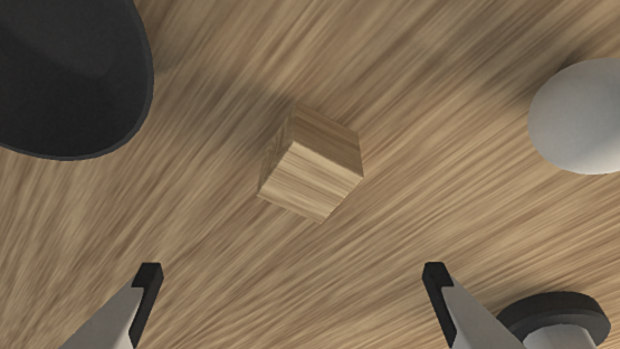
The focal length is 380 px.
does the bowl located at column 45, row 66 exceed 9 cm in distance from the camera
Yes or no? yes
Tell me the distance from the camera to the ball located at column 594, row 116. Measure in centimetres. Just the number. 17.3
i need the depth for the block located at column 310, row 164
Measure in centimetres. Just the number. 19.9
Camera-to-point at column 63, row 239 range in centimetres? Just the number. 30.6
